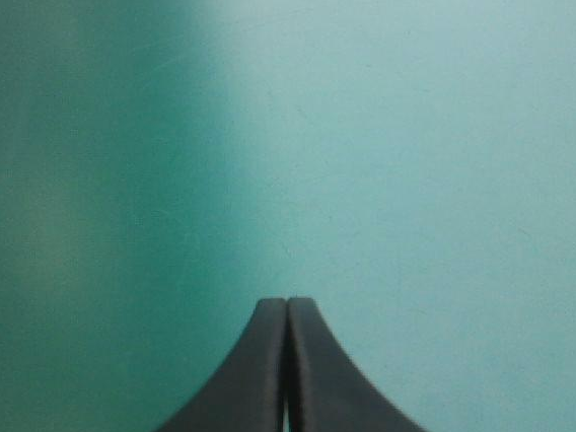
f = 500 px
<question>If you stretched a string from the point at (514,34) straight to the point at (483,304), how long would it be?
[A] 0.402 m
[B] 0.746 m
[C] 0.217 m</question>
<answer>[C] 0.217 m</answer>
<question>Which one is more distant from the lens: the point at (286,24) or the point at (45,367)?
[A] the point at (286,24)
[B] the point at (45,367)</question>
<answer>[A] the point at (286,24)</answer>
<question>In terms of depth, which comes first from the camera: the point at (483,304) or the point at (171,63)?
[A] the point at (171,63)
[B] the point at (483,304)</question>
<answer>[B] the point at (483,304)</answer>
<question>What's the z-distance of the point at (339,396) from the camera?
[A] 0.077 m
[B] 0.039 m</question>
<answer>[A] 0.077 m</answer>
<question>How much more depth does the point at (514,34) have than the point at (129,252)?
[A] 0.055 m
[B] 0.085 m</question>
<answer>[B] 0.085 m</answer>
